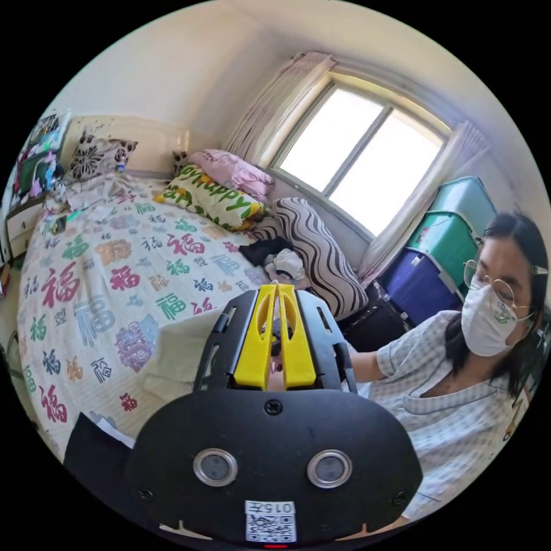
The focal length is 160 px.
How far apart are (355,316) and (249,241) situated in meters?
1.041

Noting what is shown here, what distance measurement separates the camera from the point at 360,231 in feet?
4.769

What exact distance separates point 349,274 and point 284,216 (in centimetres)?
69.9

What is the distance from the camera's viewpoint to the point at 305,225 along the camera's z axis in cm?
120.1

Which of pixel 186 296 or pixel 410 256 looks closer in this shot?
pixel 186 296

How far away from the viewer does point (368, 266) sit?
1283mm

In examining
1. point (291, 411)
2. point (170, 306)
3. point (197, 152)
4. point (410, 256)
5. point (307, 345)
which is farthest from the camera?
point (197, 152)

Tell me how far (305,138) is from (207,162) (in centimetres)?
124.4

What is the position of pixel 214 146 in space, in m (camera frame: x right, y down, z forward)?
(-0.833, -1.744, 1.554)

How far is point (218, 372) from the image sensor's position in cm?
6.2

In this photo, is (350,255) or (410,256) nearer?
(410,256)

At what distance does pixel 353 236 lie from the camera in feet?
4.668

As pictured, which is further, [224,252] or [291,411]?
[224,252]

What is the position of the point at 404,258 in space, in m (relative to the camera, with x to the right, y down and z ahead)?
(0.955, -0.172, 0.996)

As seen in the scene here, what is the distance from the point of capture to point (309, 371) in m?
0.063

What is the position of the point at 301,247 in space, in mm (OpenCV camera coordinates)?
(163, -249, 1152)

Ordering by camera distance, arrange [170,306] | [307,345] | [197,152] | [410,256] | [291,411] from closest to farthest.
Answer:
[291,411] → [307,345] → [170,306] → [410,256] → [197,152]

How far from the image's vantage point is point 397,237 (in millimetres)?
1110

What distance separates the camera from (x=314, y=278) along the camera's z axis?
3.486 feet

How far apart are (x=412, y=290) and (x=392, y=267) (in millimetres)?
367

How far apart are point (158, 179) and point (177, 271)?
1611mm

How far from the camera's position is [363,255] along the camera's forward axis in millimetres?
1418

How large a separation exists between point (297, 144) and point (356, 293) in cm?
193.5
